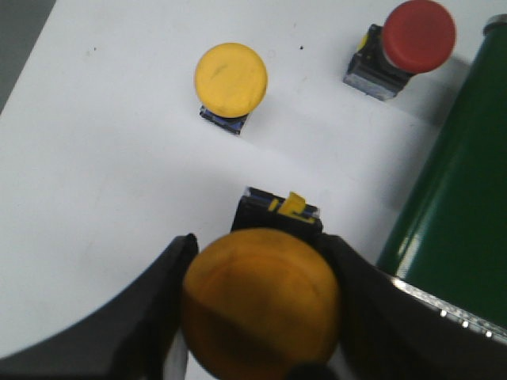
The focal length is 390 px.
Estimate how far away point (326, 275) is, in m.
0.088
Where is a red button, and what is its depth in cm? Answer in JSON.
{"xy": [420, 29], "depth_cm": 20.3}
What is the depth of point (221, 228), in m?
0.274
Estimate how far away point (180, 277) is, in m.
0.088
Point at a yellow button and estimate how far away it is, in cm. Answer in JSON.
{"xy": [231, 74], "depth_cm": 20.1}
